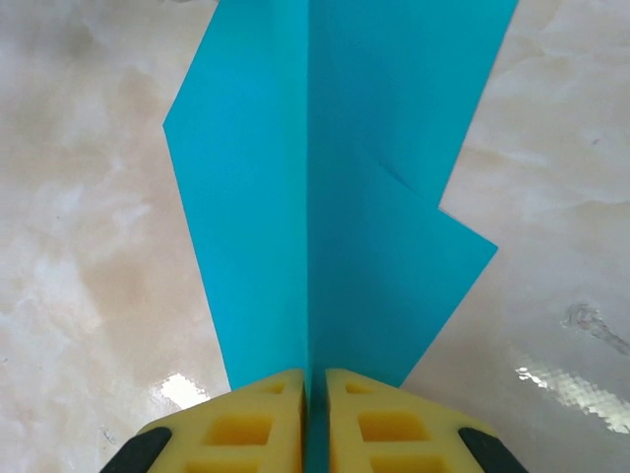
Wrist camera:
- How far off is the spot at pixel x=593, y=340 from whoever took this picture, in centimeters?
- 8.6 cm.
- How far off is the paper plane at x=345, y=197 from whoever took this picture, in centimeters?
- 10.6 cm.
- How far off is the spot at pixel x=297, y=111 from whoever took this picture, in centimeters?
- 11.5 cm.
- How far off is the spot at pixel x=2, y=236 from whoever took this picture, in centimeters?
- 14.3 cm.
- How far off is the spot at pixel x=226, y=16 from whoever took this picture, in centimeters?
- 13.0 cm.
